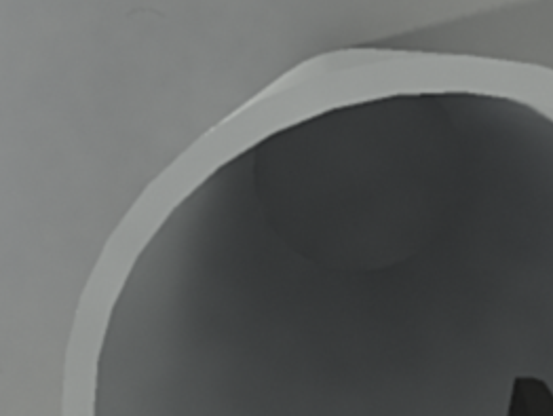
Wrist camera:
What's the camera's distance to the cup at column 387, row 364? 160 millimetres.
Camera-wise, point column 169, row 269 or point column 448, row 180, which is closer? Point column 169, row 269.
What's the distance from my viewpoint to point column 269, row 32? 189 millimetres.
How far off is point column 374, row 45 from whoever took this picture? 189 millimetres.
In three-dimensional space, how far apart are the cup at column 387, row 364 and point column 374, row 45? 65 millimetres.
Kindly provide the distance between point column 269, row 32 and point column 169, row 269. 85 millimetres.
